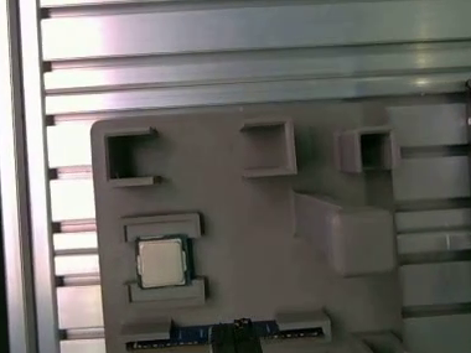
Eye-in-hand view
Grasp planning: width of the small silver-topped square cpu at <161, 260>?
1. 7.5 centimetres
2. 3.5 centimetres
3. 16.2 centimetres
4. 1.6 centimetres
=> 2
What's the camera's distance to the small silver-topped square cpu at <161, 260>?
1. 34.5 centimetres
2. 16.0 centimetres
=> 1
